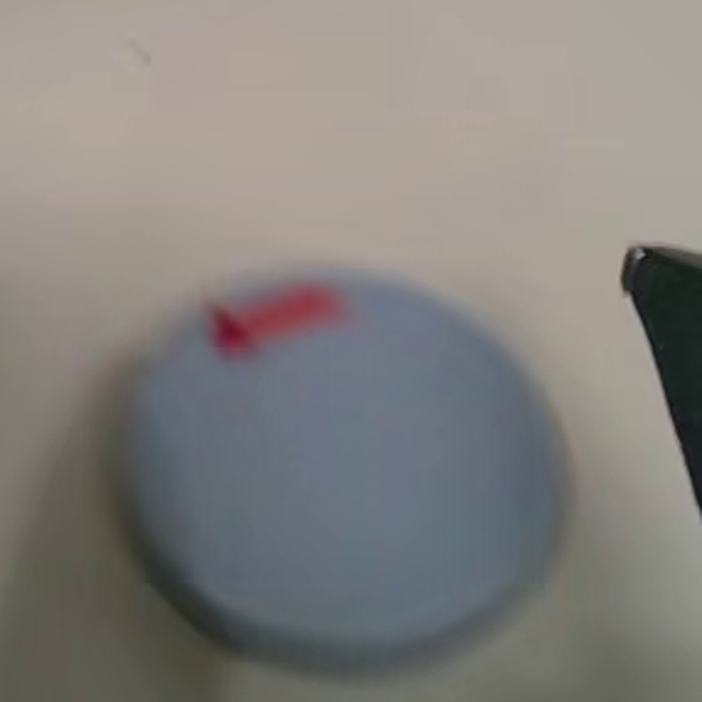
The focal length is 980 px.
- width of the grey lid?
a) 10 cm
b) 5 cm
- b)
- How much distance separates the camera from the grey lid?
a) 21 cm
b) 10 cm
- b)
